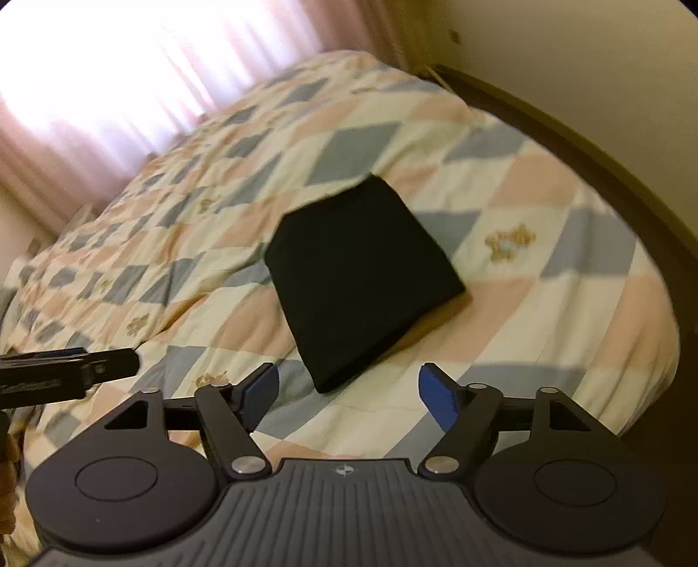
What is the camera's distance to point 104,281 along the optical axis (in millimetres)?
843

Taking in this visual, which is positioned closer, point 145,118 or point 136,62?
point 136,62

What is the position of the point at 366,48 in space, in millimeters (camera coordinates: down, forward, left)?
(-1477, 1551, -122)

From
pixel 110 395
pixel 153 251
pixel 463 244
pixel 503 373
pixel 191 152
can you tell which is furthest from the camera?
pixel 191 152

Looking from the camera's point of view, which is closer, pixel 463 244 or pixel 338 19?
pixel 463 244

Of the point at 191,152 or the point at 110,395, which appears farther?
the point at 191,152

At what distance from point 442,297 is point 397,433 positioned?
17.2 centimetres

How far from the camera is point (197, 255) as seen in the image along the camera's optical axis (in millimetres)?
680

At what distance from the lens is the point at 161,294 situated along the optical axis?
0.659 metres

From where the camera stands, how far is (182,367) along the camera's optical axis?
513 millimetres

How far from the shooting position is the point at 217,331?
50.6 cm

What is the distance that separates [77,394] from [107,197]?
2.245 meters

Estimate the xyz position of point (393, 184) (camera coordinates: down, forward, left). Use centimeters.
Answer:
(-19.8, 55.9, -8.5)

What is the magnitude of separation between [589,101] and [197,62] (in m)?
1.999

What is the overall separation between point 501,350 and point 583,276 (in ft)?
0.512

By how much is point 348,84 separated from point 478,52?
123.1cm

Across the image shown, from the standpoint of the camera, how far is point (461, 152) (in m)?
0.537

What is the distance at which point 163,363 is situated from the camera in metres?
0.550

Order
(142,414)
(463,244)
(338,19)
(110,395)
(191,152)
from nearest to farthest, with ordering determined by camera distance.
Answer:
(142,414) → (463,244) → (110,395) → (191,152) → (338,19)

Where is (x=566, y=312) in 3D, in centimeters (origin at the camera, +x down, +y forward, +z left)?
(2.1, 32.1, -25.7)

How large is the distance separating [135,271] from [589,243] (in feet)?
3.301

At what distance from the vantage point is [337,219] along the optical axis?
49.5cm

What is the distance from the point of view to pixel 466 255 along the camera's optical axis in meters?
0.429
